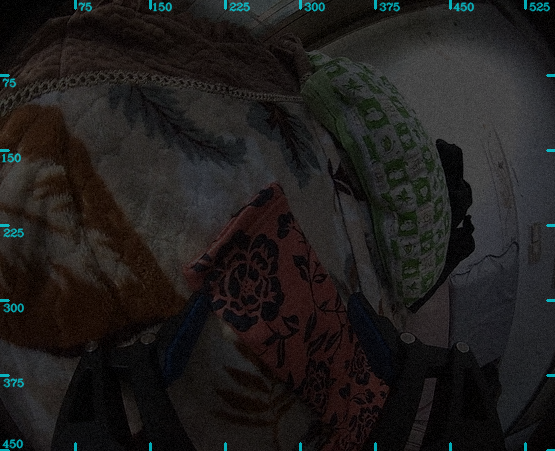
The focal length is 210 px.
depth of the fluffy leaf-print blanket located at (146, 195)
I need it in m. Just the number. 0.100
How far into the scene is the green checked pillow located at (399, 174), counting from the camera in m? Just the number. 0.279
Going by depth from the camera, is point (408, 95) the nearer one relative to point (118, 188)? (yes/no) No.
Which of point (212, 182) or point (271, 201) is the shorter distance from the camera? point (212, 182)
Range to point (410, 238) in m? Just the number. 0.320
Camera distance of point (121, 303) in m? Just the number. 0.077
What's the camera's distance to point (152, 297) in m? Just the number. 0.092
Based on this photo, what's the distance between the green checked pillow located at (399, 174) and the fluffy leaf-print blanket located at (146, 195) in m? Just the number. 0.326
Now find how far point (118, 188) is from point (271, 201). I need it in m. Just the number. 0.117
